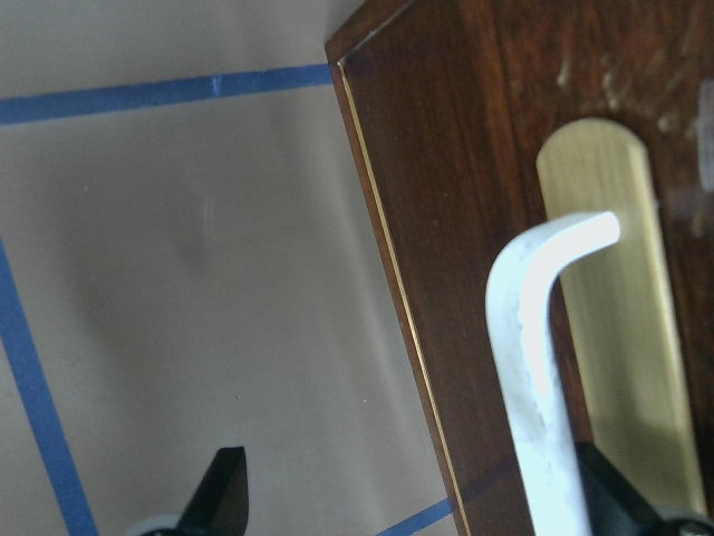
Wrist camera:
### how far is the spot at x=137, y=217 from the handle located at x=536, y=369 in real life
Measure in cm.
17.3 cm.

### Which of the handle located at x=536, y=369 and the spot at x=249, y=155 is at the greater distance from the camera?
The spot at x=249, y=155.

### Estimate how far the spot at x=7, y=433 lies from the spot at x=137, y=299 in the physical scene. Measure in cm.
7.0 cm.

